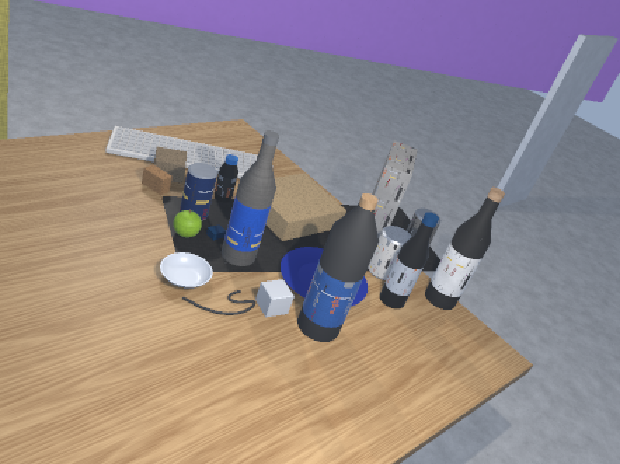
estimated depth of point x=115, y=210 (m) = 1.31
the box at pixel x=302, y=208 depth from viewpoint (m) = 1.44
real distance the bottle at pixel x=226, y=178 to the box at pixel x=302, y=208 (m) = 0.19
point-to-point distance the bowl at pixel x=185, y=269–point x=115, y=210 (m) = 0.24
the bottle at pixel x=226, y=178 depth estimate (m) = 1.42
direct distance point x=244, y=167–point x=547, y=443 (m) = 1.36
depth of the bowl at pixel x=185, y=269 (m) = 1.21
